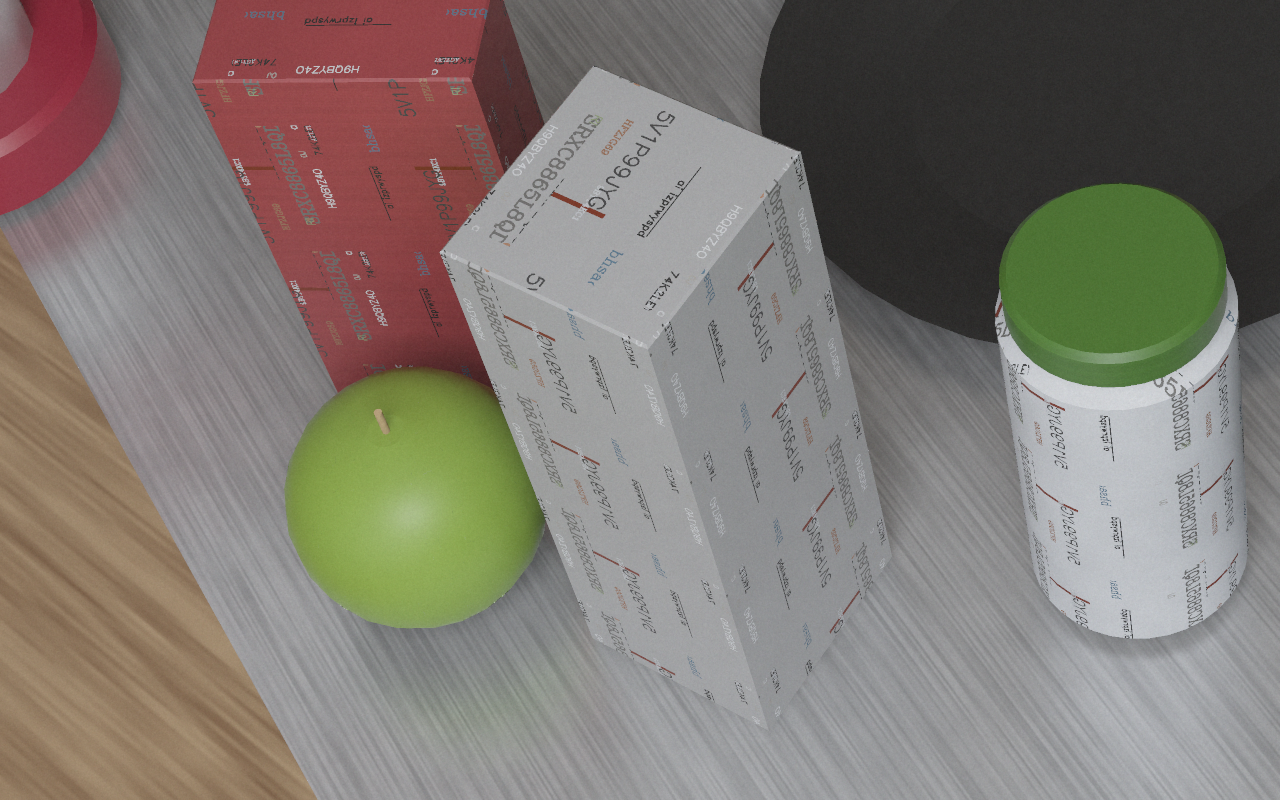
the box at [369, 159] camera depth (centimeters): 90.3
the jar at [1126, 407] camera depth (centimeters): 81.6
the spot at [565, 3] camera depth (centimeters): 111.5
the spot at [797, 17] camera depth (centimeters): 106.9
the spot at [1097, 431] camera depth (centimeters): 82.7
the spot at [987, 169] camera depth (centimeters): 103.0
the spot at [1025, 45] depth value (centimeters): 105.8
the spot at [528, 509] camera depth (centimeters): 93.6
